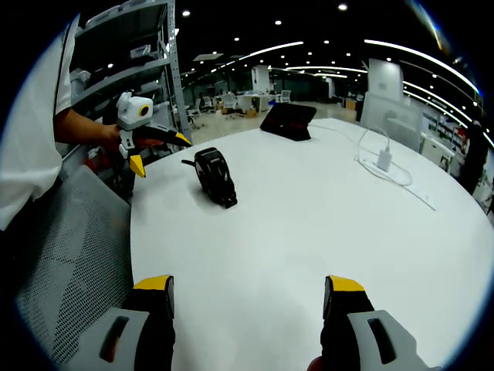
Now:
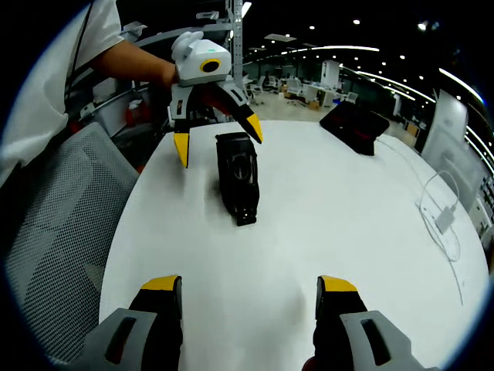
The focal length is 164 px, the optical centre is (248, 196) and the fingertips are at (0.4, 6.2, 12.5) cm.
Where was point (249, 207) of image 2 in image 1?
[230, 194]
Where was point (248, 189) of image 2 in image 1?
[225, 184]
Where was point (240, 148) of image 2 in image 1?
[214, 156]
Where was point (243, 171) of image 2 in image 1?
[221, 169]
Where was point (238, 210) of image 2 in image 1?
[224, 198]
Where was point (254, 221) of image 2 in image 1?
[236, 202]
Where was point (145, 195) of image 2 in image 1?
[146, 213]
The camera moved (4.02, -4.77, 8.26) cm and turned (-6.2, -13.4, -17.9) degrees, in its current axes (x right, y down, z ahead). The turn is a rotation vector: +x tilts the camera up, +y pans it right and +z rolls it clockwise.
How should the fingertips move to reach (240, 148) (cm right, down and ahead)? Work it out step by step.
In image 1: (214, 156)
Lens distortion: small
Corrected for the turn = (214, 156) rotated by (6.2, 13.4, 17.9) degrees = (269, 135)
Shift in x = 269 − 240 = 29 px
Pixels from centre = 269 − 248 = 21 px
Depth = (focal length × move right − pixels from centre × move ahead) ÷ shift = (164 × 4.02 − 21 × 8.26) ÷ 29 = (659.28 − 173.46) ÷ 29 = 485.82 ÷ 29 = 16.8 cm
Right of the camera ≈ -0.9 cm
Down from the camera ≈ -5.2 cm
From the fingertips = (right, down, depth) − fingertips = (-0.9, -5.2, 16.8) − (0.4, 6.2, 12.5) = (-1.3, -11.4, 4.3) cm
Is that point where the fingertips would close? no
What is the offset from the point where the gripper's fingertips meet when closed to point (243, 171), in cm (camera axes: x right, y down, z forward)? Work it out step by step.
In image 1: (221, 169)
Lens distortion: small
Corrected for the turn = (221, 169) rotated by (6.2, 13.4, 17.9) degrees = (271, 150)
Shift in x = 271 − 243 = 28 px
Pixels from centre = 271 − 248 = 23 px
Depth = (focal length × move right − pixels from centre × move ahead) ÷ shift = (164 × 4.02 − 23 × 8.26) ÷ 28 = (659.28 − 189.98) ÷ 28 = 469.3 ÷ 28 = 16.8 cm
Right of the camera = (x − centre x) × depth ÷ focal length = (243 − 248) × 16.8 ÷ 164 = -0.5 cm
Down from the camera = (y − centre y) × depth ÷ focal length = (171 − 196) × 16.8 ÷ 164 = -2.6 cm
From the fingertips = (right, down, depth) − fingertips = (-0.5, -2.6, 16.8) − (0.4, 6.2, 12.5) = (-0.9, -8.8, 4.3) cm
Is that point where the fingertips would close? no
